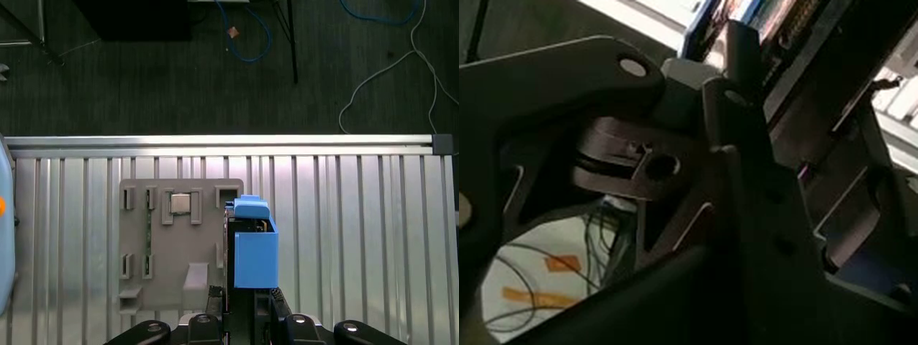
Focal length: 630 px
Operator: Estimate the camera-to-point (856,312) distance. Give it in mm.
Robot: 89 millimeters
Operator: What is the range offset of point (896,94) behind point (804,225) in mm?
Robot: 412 millimeters
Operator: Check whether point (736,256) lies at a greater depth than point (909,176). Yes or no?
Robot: No
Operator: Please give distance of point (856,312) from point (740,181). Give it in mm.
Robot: 26 millimeters
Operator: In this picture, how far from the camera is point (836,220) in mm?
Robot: 129 millimeters
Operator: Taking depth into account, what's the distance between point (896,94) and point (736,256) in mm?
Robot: 460 millimeters
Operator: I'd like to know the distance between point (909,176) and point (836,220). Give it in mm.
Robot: 17 millimeters
